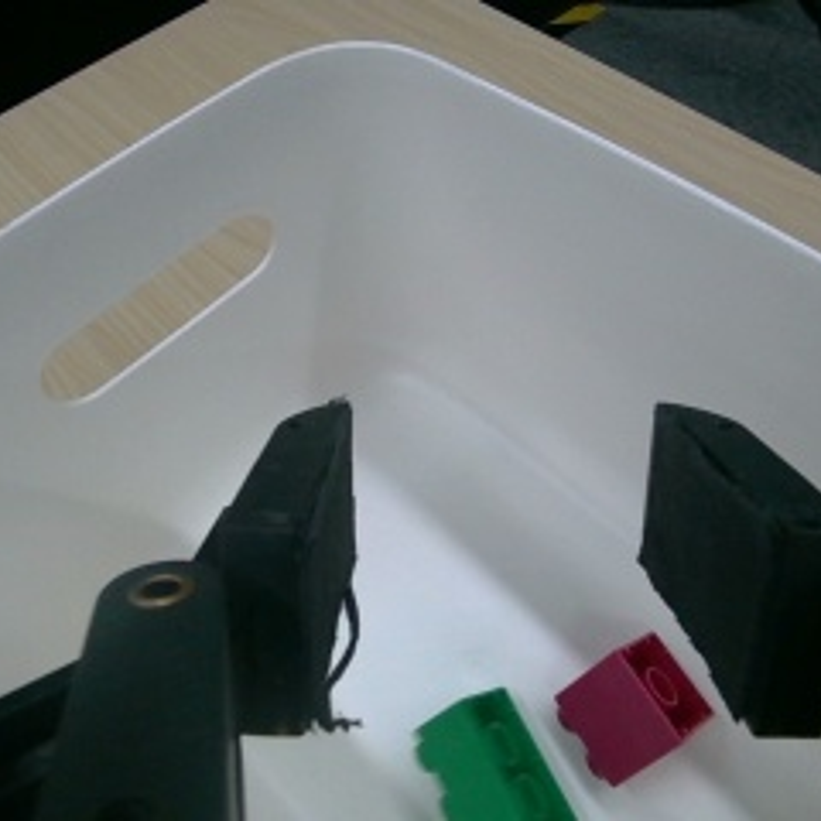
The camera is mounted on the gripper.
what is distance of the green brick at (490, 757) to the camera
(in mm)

222 mm

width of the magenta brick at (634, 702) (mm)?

38 mm

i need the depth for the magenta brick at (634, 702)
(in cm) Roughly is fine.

22 cm

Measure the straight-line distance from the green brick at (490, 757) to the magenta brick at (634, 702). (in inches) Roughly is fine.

2 in

